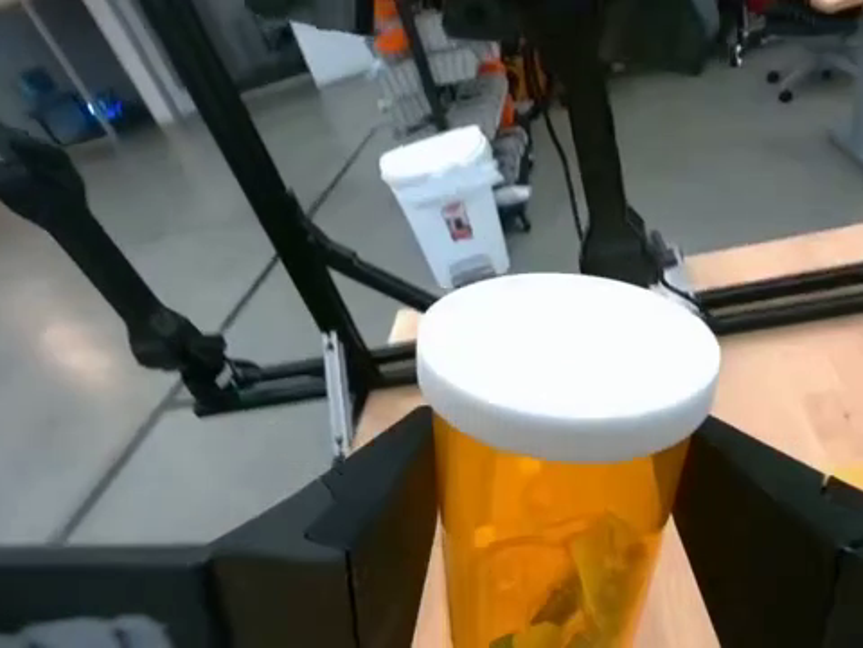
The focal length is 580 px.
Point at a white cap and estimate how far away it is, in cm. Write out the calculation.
Location: (570, 360)
Endpoints: (418, 368), (718, 368)
Size in pixels = 718 - 418 = 300 px
Actual size ≈ 4.1 cm
Depth = focal length * actual size / size in pixels = 580 * 4.1 / 300 = 7.9 cm
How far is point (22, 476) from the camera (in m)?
2.35
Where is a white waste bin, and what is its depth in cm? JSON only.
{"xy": [439, 171], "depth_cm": 226.9}
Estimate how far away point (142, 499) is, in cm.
204.1
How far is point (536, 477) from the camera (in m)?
0.08
